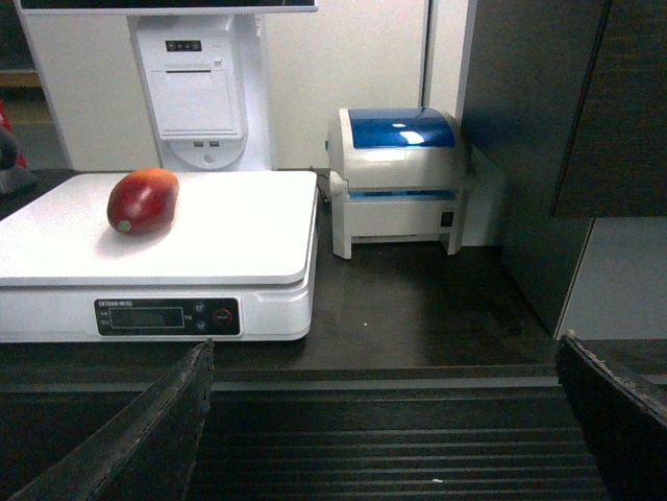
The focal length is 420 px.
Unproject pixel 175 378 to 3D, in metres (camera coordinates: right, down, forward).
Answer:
(-0.033, 0.024, 0.085)

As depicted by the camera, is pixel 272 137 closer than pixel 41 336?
No

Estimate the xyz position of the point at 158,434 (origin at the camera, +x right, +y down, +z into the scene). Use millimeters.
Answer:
(-32, 31, 75)

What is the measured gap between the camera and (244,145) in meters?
0.66

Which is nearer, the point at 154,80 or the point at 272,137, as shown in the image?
the point at 154,80

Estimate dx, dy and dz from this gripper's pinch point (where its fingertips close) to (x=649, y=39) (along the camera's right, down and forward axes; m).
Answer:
(0.170, -0.151, 0.142)

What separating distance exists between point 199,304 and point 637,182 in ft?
1.16

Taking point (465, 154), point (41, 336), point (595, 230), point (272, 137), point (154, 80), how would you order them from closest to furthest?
point (595, 230), point (41, 336), point (465, 154), point (154, 80), point (272, 137)

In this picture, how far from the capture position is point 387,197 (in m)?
0.53

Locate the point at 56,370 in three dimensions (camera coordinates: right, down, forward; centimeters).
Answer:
(-26.0, 10.1, 38.4)

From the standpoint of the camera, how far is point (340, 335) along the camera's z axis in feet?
1.43

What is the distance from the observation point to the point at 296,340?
1.392 feet

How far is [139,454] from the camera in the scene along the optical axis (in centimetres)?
7.0

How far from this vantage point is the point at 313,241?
0.46 meters

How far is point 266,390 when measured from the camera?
398 millimetres

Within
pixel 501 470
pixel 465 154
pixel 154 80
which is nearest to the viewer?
pixel 501 470

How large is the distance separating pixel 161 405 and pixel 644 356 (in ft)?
1.51

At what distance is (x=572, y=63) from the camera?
26.6 centimetres

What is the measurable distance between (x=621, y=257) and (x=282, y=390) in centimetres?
32.4

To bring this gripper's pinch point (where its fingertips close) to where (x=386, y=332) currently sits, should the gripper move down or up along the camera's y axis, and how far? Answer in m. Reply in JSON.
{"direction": "down", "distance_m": 0.052}

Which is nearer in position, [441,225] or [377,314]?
[377,314]

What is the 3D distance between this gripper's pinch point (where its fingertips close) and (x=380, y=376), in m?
0.31

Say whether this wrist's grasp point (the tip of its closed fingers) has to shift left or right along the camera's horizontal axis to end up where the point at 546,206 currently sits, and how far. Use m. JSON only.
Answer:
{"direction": "right", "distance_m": 0.142}

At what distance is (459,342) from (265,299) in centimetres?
19.8

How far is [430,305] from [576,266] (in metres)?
0.16

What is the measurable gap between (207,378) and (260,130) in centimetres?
61.6

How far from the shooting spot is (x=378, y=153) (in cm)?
50.2
